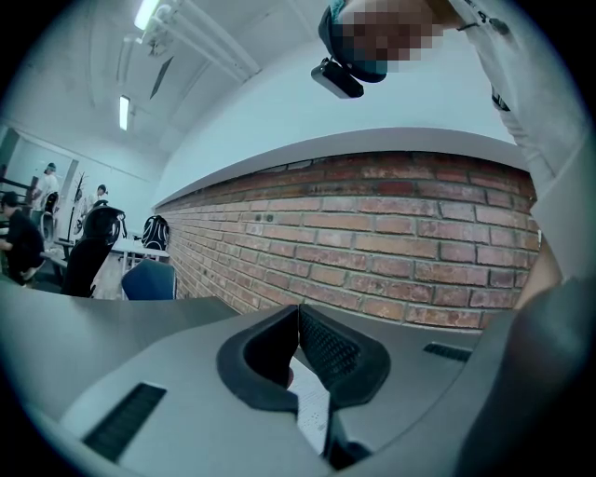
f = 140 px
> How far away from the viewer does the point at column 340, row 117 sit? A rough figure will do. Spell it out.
Thirty-six centimetres.
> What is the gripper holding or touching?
The gripper's black jaws are closed around a pale, light-coloured piece whose identity isn't clear.
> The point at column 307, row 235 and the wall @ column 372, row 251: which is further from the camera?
The point at column 307, row 235.
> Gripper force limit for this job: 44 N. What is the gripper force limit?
44 N.
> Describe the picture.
A fisheye view shows black gripper jaws over a grey surface, with a brick wall behind, a person in a cap leaning in at the upper right, and other people and a blue chair in the room at left.
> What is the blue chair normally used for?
Sitting on.
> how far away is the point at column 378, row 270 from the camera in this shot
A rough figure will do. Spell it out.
Thirty-six centimetres.
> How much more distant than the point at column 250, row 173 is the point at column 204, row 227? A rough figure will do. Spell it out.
Fifteen centimetres.
